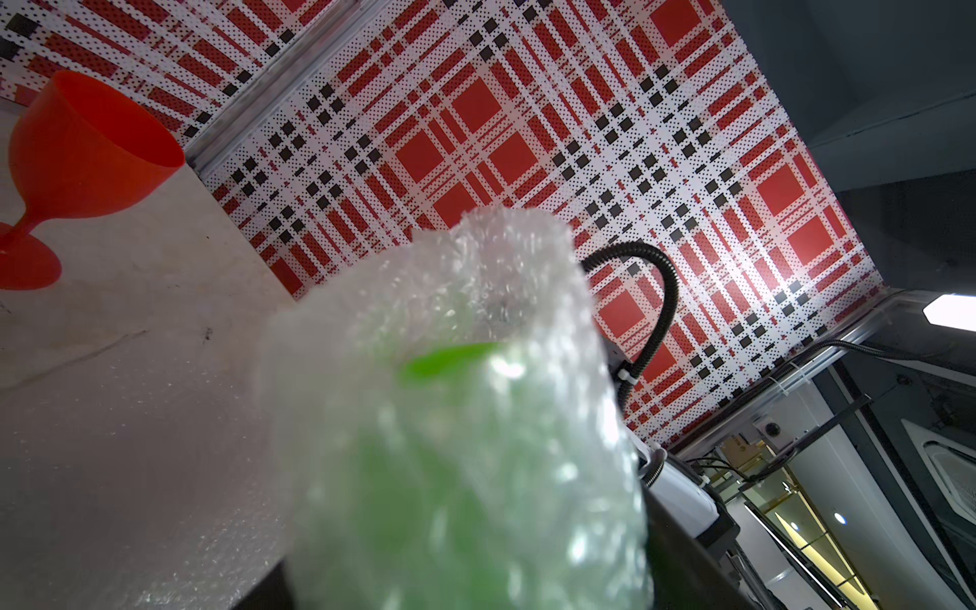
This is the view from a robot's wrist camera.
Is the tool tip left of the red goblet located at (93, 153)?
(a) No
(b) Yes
a

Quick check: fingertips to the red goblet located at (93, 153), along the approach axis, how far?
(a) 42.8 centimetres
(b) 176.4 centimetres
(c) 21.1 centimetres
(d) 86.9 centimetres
c

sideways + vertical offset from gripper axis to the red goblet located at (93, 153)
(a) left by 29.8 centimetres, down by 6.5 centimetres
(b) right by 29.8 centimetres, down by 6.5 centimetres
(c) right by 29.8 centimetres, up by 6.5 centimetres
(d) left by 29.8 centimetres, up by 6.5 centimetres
d

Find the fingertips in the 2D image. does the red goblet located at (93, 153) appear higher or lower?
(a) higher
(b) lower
a

